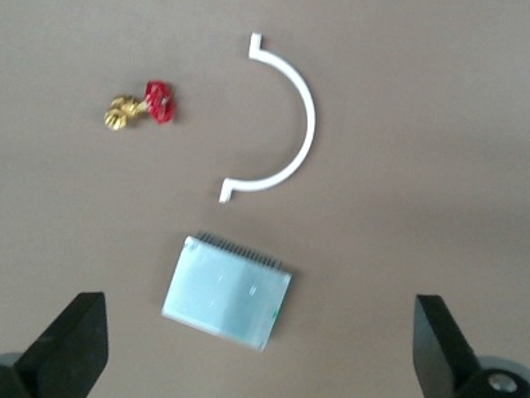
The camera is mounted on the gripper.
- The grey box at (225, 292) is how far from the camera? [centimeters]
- 61.2 centimeters
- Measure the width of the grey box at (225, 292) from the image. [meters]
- 0.133 meters
